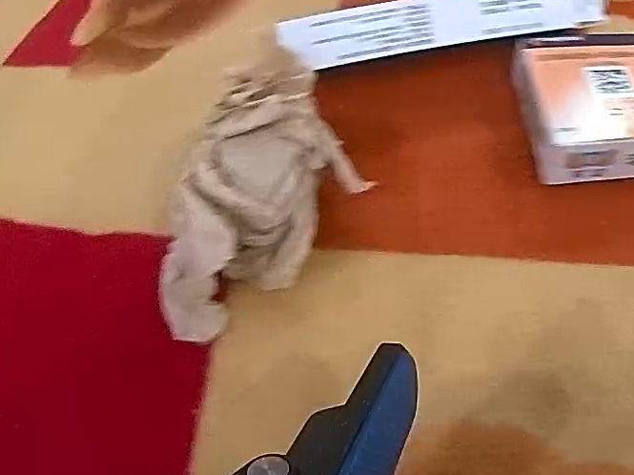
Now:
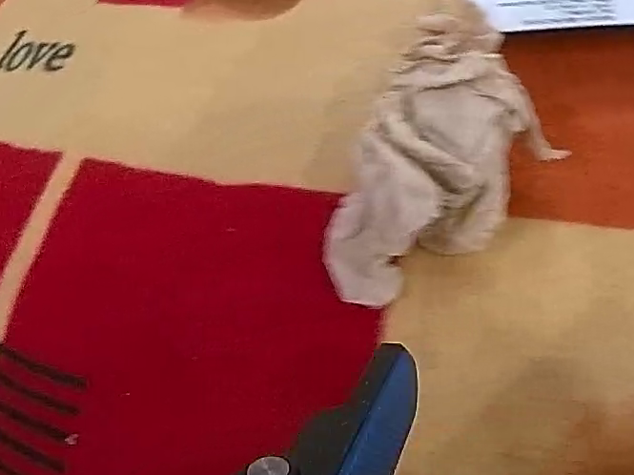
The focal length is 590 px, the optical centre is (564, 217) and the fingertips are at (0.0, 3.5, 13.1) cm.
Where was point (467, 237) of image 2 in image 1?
[275, 275]
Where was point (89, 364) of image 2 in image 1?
out of view
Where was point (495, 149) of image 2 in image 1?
[297, 187]
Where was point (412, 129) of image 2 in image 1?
[218, 176]
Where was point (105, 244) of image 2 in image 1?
[1, 294]
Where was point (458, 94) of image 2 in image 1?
[259, 139]
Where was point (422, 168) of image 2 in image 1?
[224, 213]
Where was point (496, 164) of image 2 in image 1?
[301, 202]
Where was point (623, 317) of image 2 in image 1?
[431, 345]
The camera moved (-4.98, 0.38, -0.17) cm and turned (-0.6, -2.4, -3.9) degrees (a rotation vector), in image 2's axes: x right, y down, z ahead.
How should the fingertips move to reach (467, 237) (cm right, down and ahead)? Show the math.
Match in image 1: (275, 275)
Lens distortion: too large to triangulate
Depth by eye ≈ 15.9 cm
Right of the camera = (x - centre x) * depth / focal length = (467 - 564) * 15.9 / 590 = -2.6 cm
Down from the camera = (y - centre y) * depth / focal length = (237 - 217) * 15.9 / 590 = 0.5 cm
From the fingertips = (right, down, depth) - fingertips = (-2.6, 0.5, 15.9) - (0.0, 3.5, 13.1) = (-2.6, -3.0, 2.8) cm
Between the fingers? no
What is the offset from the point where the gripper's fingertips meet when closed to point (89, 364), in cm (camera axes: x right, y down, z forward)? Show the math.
Match in image 1: out of view, so can't triangulate
Depth by eye ≈ 12.2 cm
Right of the camera ≈ -13.4 cm
Down from the camera ≈ 4.2 cm
From the fingertips = (right, down, depth) - fingertips = (-13.4, 4.2, 12.2) - (0.0, 3.5, 13.1) = (-13.4, 0.7, -0.9) cm
Between the fingers? no
